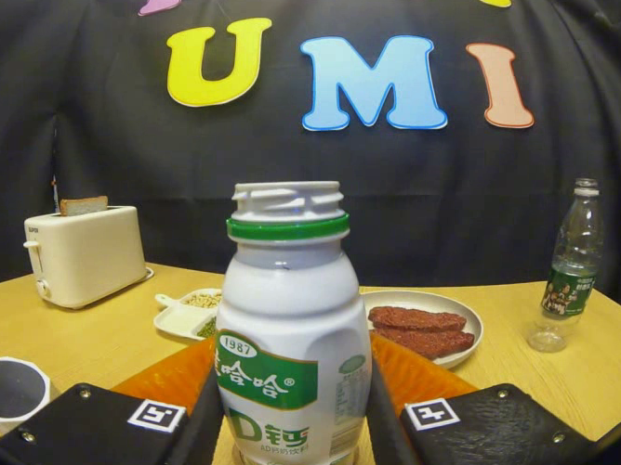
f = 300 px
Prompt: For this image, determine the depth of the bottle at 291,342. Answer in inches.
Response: approx. 3.2 in

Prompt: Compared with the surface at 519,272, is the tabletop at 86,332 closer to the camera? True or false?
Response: true

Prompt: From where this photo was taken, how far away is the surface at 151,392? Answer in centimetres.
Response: approx. 8.1 cm

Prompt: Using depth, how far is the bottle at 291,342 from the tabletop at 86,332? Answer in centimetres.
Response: approx. 37.9 cm

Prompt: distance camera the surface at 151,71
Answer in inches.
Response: approx. 24.8 in

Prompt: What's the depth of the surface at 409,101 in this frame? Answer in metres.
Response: approx. 0.593 m

